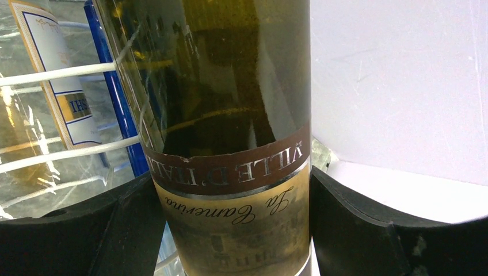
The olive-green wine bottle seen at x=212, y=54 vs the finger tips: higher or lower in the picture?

higher

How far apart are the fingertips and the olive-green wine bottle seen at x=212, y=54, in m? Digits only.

0.092

